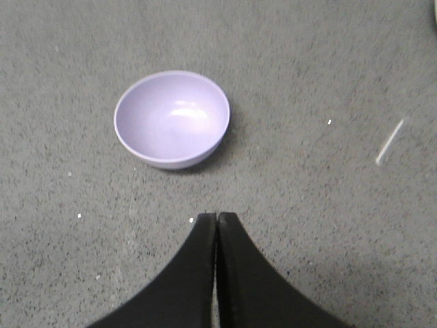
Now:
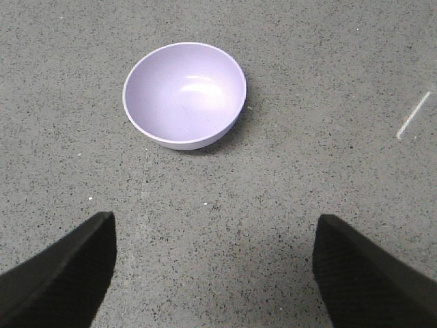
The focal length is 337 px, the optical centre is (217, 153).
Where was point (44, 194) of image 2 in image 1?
[33, 212]
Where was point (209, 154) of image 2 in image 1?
[196, 174]
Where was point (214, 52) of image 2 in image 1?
[201, 80]
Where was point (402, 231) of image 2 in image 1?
[378, 245]
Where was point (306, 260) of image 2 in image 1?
[288, 272]
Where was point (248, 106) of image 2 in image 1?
[232, 130]
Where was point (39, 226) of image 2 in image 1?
[27, 243]
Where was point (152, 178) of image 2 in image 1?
[140, 195]
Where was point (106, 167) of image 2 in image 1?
[95, 185]
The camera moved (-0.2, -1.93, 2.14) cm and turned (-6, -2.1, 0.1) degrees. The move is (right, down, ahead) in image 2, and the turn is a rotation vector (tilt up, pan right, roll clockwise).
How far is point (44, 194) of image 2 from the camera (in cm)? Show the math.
Match in image 1: (33, 212)
Lens distortion: small
With the camera's turn undone = (33, 212) rotated by (6, 2.1, -0.1) degrees = (51, 176)
Disparity in y = 176 - 194 = -18 px
Pixels from centre = 176 - 153 = 23 px
Depth = (focal length * move down - pixels from centre * move ahead) / disparity = (337 * (-1.93) - 23 * 2.14) / (-18) = (-650.41 - 49.22) / (-18) = -699.63 / (-18) = 38.9 cm
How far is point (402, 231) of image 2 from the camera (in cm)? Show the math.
Match in image 1: (378, 245)
Lens distortion: small
With the camera's turn undone = (378, 245) rotated by (6, 2.1, -0.1) degrees = (390, 209)
Disparity in y = 209 - 231 = -22 px
Pixels from centre = 209 - 153 = 56 px
Depth = (focal length * move down - pixels from centre * move ahead) / disparity = (337 * (-1.93) - 56 * 2.14) / (-22) = (-650.41 - 119.84) / (-22) = -770.25 / (-22) = 35.0 cm
